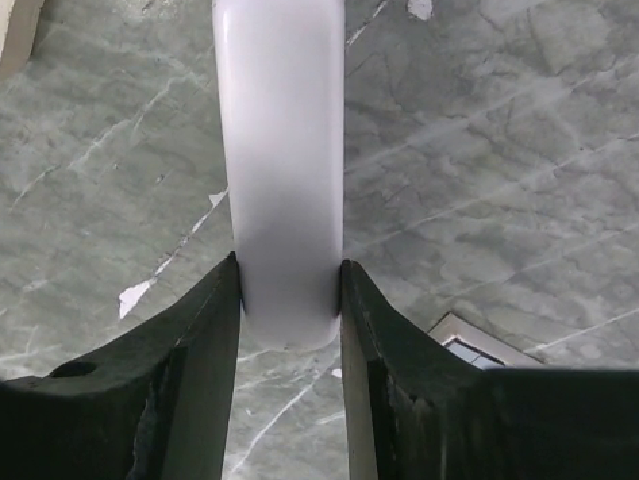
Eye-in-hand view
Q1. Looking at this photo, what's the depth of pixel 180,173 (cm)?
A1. 16.7

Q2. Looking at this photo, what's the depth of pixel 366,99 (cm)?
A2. 15.3

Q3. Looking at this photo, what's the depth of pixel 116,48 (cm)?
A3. 14.4

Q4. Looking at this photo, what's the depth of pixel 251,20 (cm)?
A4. 10.3

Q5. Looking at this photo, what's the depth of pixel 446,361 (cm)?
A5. 8.1

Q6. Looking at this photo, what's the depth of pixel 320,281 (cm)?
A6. 13.7

